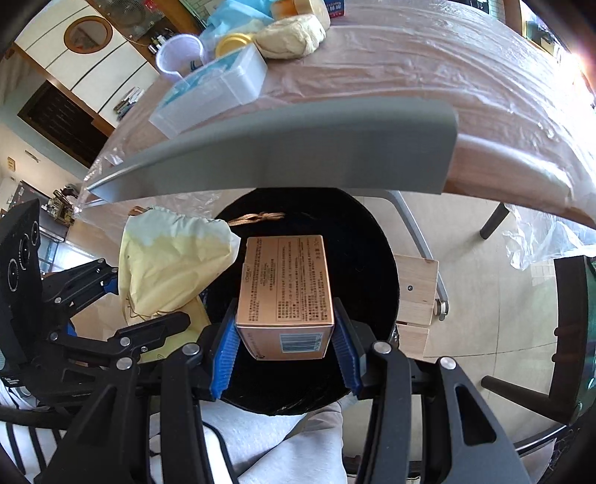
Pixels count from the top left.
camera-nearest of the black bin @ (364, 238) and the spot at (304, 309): the spot at (304, 309)
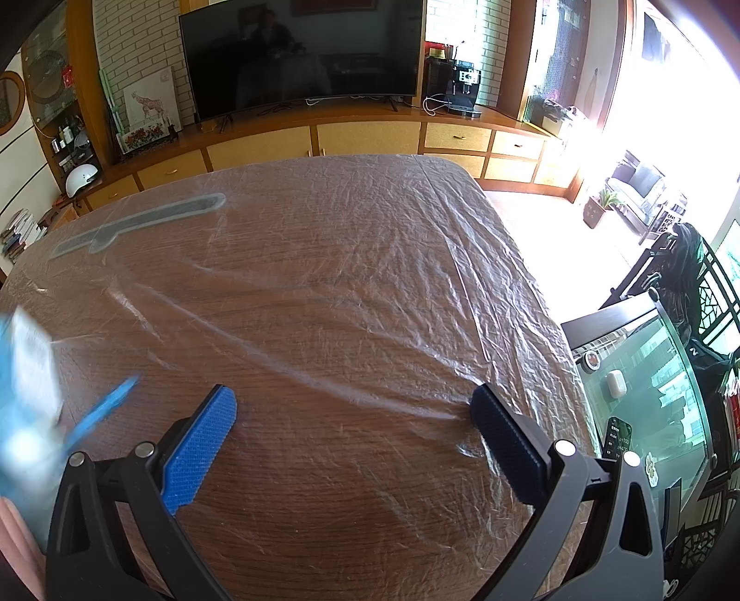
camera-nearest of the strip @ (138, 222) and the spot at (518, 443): the spot at (518, 443)
